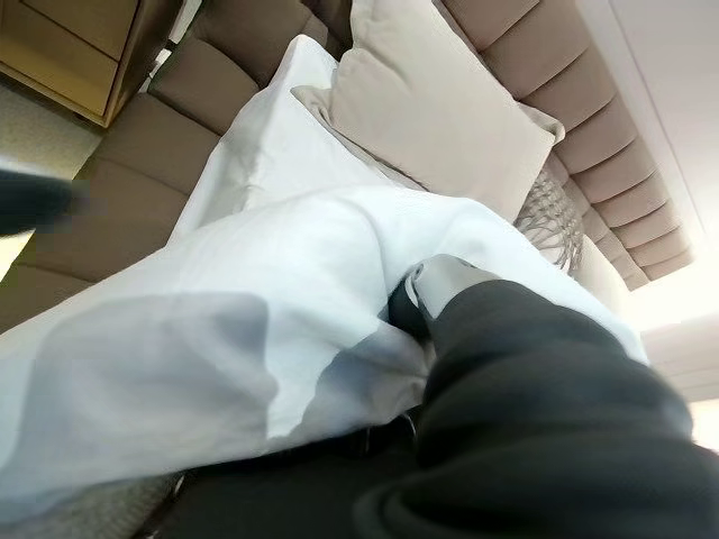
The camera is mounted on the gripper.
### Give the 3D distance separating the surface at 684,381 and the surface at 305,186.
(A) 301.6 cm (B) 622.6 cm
A

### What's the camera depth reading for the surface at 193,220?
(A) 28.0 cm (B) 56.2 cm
B

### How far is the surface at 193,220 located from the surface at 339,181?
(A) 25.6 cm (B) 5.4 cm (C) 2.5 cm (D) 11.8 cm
A

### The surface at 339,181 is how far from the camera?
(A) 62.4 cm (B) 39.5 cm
A

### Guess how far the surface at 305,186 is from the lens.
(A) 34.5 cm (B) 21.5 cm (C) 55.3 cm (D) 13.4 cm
C

